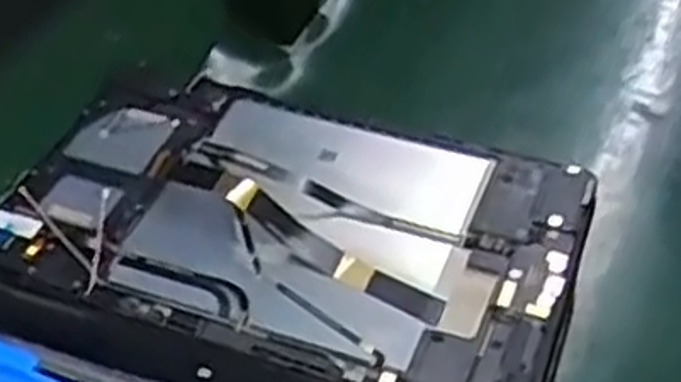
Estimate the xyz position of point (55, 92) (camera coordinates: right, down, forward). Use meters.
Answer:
(-0.191, -0.066, 0.703)

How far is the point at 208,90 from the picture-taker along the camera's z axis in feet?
1.714

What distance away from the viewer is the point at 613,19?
641mm

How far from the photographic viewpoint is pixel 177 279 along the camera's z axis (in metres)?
0.433

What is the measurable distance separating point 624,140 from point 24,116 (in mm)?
399

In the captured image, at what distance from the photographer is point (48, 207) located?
1.505 ft

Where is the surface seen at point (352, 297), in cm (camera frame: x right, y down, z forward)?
(0.5, 4.3, 42.2)

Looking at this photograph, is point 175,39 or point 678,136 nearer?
point 678,136

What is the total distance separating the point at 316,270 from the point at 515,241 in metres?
0.084

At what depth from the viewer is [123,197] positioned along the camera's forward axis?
468 mm

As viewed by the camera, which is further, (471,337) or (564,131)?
(564,131)

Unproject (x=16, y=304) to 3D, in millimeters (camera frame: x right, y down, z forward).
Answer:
(-135, 47, 433)

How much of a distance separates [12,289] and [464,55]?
1.108 ft

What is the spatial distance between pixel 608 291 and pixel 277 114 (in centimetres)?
17.9

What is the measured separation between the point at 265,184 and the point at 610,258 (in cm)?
17.0

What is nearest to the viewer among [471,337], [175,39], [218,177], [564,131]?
[471,337]

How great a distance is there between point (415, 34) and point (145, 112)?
225 mm

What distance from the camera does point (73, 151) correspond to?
0.493 meters

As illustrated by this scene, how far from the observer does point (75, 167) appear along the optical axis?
0.485 meters

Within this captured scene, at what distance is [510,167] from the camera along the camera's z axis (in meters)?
0.472

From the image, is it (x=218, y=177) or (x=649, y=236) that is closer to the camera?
(x=218, y=177)

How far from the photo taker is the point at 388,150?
1.631 feet

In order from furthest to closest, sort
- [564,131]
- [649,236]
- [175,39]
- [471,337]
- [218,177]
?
[175,39] → [564,131] → [649,236] → [218,177] → [471,337]
